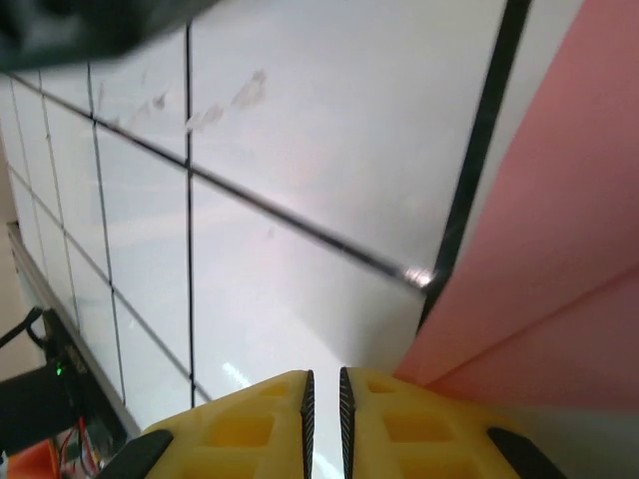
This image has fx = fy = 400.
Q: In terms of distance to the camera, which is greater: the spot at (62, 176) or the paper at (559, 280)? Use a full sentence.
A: Of the two, the spot at (62, 176) and the paper at (559, 280), the farther is the spot at (62, 176).
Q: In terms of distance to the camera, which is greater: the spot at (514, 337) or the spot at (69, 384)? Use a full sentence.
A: Of the two, the spot at (514, 337) and the spot at (69, 384), the farther is the spot at (69, 384).
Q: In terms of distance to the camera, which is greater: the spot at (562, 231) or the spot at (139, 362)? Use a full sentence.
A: Of the two, the spot at (562, 231) and the spot at (139, 362), the farther is the spot at (139, 362).
